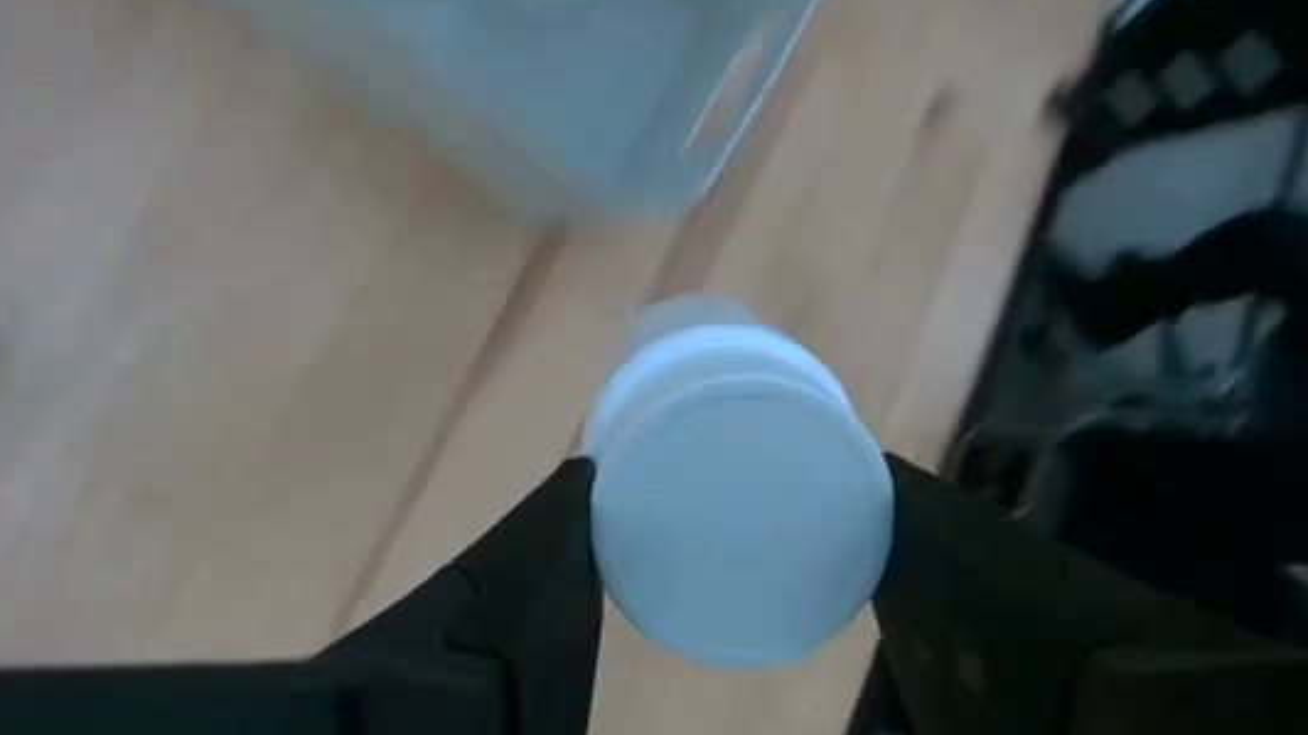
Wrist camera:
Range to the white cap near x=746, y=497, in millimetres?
Depth: 91 millimetres.
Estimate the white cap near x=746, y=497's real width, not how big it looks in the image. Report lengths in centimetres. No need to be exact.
Around 3 centimetres across.
